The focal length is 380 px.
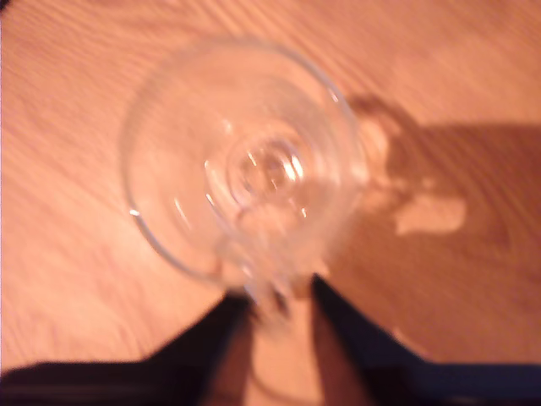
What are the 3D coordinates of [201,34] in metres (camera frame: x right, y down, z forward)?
(-0.040, -0.092, 0.211)

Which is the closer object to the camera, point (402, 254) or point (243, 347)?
point (243, 347)

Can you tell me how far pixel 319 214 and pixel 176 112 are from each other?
0.317ft

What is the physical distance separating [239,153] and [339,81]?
6.7 cm

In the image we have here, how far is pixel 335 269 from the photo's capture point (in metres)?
0.213

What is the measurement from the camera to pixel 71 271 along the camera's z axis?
0.219 metres

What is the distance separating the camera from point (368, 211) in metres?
0.211

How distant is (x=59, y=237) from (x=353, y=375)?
7.69 inches

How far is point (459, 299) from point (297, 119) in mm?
132

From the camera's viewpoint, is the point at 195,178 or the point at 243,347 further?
the point at 195,178

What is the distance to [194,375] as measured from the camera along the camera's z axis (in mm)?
68

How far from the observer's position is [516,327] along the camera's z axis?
21.0 cm

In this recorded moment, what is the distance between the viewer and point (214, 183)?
213 millimetres

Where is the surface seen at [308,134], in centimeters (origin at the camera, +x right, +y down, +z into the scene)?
(1.8, -3.7, 20.9)

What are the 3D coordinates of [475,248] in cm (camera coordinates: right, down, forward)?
(10.8, 2.5, 21.0)

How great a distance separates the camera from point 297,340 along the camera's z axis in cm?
21.5

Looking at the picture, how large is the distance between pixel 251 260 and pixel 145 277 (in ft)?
0.198

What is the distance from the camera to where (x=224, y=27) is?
211mm

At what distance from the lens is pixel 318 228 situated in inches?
8.35

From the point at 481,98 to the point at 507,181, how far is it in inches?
1.84
